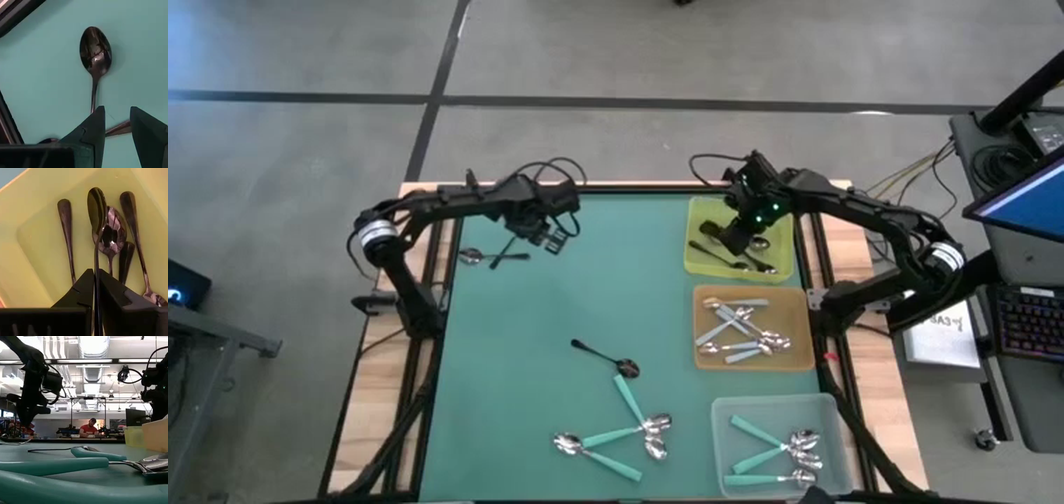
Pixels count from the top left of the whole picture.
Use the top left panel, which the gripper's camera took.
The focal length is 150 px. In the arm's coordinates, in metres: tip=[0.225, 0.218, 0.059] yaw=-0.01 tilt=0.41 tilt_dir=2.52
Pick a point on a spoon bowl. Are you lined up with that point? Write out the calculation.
Spoon bowl: at (95, 55)
Going straight down, the gripper lands at: (133, 96)
Gap right in the picture: about -0.039 m
Gap up in the picture: about 0.045 m
Picture right, in the arm's axes = (cos(yaw), sin(yaw)) = (cos(-0.01), sin(-0.01)) = (1.000, -0.010)
Picture up, in the arm's axes = (-sin(yaw), cos(yaw)) = (0.010, 1.000)
Move = gap right * picture right + gap up * picture up = -0.039 * (1.000, -0.010) + 0.045 * (0.010, 1.000) = (-0.039, 0.045) m
Goal = tip + move = (0.225, 0.218) + (-0.039, 0.045) = (0.186, 0.263) m
Distance to move = sqrt((-0.039)^2 + 0.045^2) = 0.060 m
Lined up (within 0.02 m)? 0.060 >= 0.02, so no
